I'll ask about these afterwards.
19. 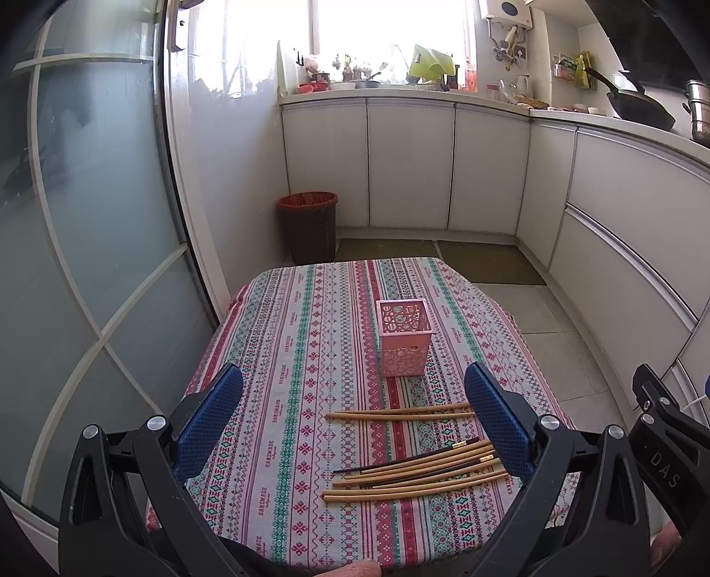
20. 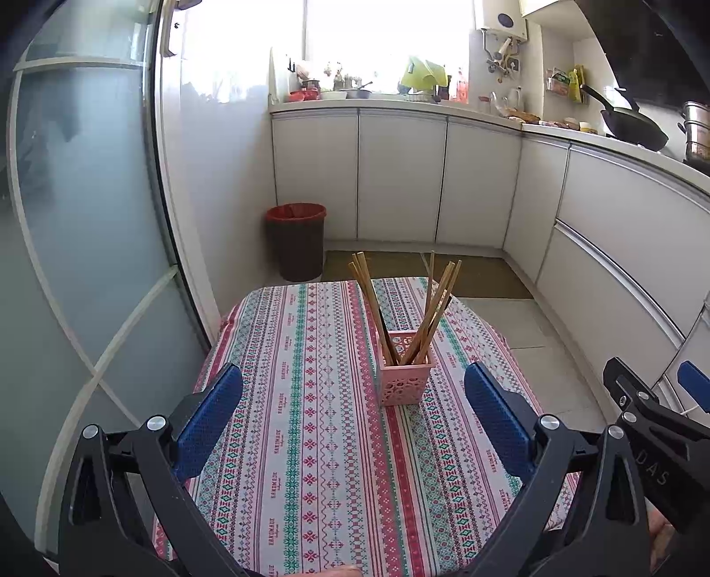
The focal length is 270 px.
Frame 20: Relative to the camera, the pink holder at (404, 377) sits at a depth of 36.6 cm.
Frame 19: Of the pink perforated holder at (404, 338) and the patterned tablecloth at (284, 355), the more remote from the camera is the patterned tablecloth.
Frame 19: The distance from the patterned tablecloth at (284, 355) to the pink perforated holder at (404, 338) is 21.9 cm.
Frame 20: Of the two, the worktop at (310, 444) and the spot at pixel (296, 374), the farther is the spot at pixel (296, 374).
